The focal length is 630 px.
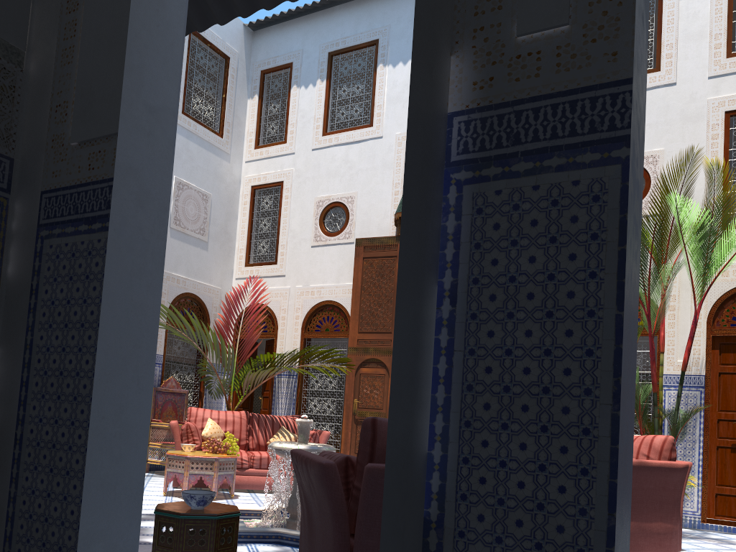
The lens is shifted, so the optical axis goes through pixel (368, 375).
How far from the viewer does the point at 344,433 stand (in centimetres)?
635

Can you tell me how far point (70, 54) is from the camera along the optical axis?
5.29 ft

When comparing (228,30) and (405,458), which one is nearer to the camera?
(405,458)

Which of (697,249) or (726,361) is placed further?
(726,361)

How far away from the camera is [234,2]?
7.53 ft

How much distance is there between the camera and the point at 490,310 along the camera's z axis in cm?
100

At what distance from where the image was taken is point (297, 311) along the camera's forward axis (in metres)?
6.92

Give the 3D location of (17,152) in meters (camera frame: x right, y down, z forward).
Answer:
(-0.95, -0.60, 1.70)

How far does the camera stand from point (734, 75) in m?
5.04

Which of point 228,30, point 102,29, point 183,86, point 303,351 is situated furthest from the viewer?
point 228,30

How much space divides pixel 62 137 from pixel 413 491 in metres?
1.31

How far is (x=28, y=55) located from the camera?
5.64ft

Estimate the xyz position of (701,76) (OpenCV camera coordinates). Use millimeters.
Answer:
(2737, -2451, 5162)

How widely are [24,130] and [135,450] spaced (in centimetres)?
101

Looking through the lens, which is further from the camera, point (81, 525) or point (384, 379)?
point (384, 379)

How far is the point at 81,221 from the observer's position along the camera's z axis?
5.01 feet

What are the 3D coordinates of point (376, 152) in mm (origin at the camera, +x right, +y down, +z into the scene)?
(87, -2352, 6626)

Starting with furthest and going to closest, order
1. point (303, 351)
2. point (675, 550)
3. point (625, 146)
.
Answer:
point (303, 351), point (675, 550), point (625, 146)

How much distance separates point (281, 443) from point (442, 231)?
278 cm

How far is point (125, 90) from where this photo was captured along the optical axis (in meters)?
1.27

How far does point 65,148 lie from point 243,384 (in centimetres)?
430

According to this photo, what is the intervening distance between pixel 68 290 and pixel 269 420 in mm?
4323

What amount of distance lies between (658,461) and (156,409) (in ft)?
15.4
